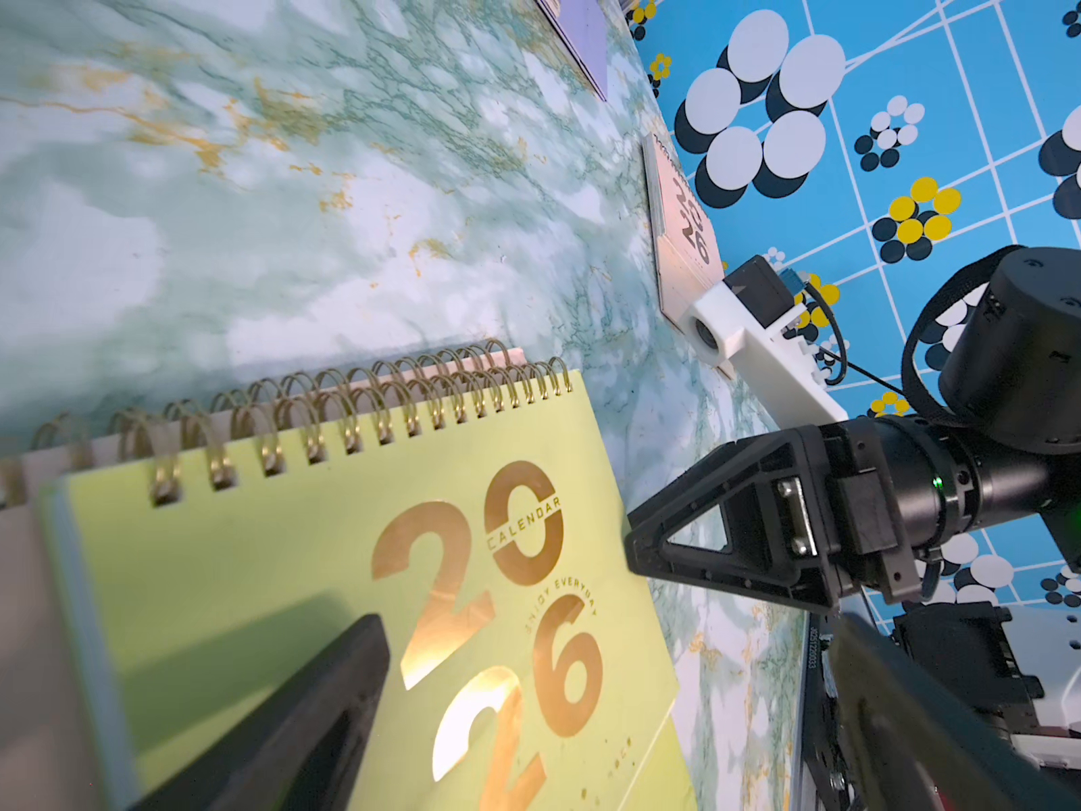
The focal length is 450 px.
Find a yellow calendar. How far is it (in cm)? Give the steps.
Location: (441, 519)
Opposite edges: (86, 698), (634, 575)
Apparent size = √((634 − 86)² + (698 − 575)²) = 562 px
Actual size ≈ 15.3 cm
Depth = focal length × actual size / apparent size = 450 × 15.3 / 562 = 12.3 cm
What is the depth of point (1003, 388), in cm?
17.8
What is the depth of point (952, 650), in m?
0.356
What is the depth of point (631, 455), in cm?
27.2
